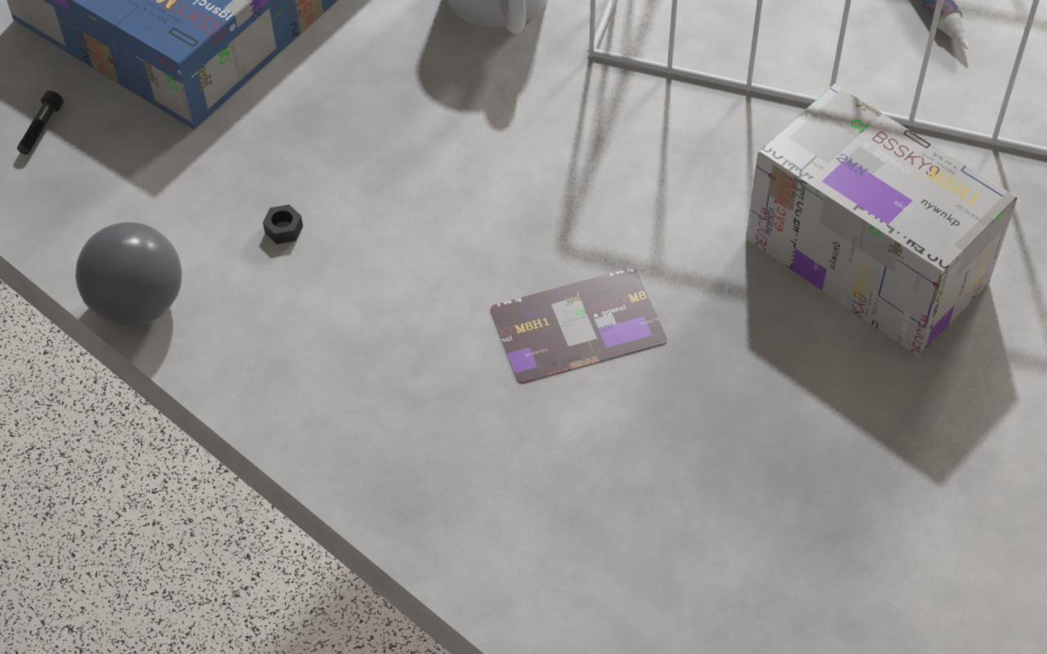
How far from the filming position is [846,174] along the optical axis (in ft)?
3.183

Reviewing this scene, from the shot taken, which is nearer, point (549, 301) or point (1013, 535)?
point (1013, 535)

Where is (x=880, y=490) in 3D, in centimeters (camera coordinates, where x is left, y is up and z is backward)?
(-18.4, -8.4, -94.9)

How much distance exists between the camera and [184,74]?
41.63 inches

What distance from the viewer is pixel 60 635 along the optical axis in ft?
6.295

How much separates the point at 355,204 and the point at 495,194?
0.081 meters

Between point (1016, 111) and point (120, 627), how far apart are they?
1.181 meters

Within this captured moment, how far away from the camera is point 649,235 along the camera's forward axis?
104.5cm

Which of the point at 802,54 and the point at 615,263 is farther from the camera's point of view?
the point at 802,54

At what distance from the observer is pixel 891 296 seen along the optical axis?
0.977m

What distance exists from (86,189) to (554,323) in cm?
28.9

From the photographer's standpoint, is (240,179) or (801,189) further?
(240,179)

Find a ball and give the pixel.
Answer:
[128, 274]

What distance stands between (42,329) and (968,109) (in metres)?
1.339

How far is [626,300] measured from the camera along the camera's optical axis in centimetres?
101.9

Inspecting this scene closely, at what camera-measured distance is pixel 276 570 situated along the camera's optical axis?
1959mm

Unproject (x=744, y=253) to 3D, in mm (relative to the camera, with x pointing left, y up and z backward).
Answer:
(-125, 41, -1037)

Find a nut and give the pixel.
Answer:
[280, 217]

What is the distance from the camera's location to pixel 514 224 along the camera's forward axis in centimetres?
105.1
